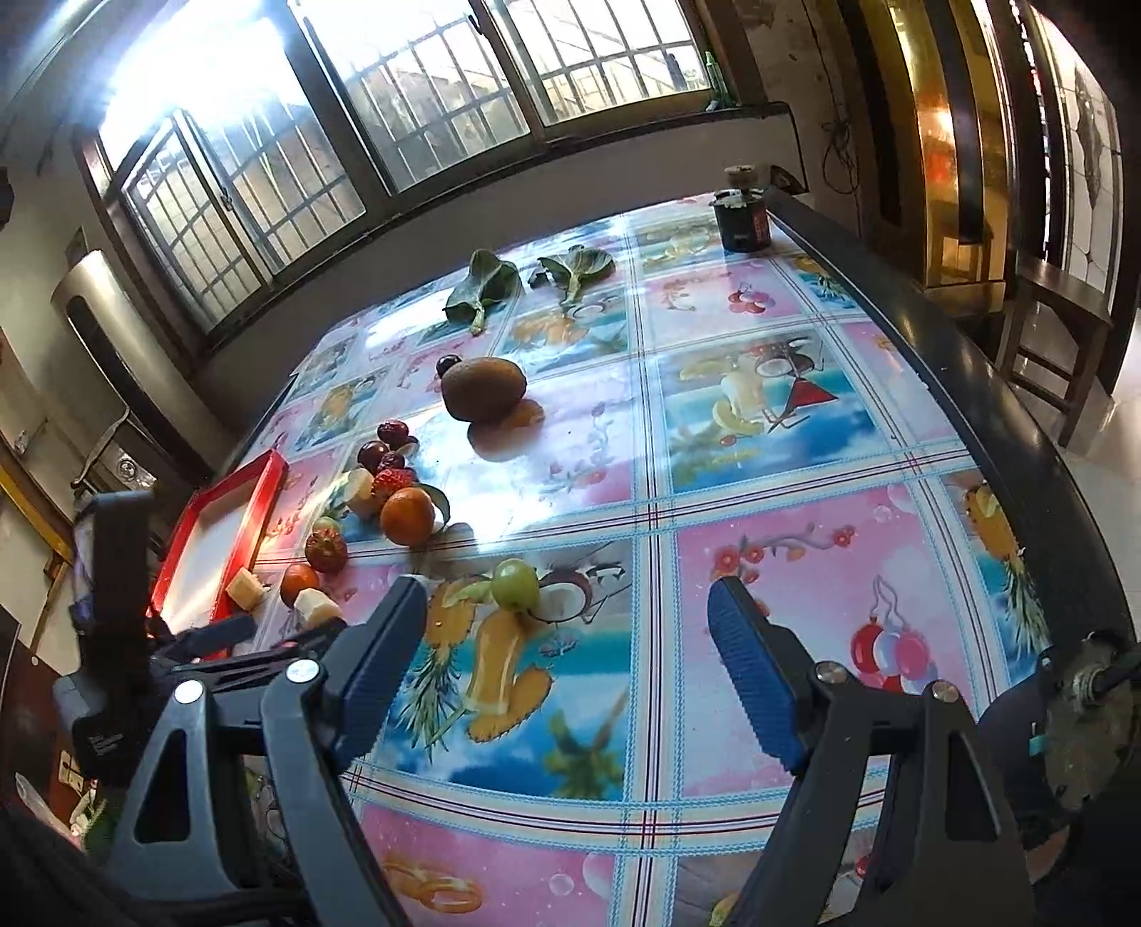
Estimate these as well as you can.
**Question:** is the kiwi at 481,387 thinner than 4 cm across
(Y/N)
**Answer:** N.

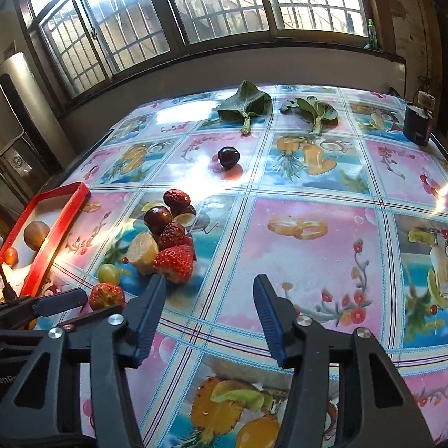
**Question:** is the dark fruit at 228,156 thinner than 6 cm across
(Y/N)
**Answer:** Y.

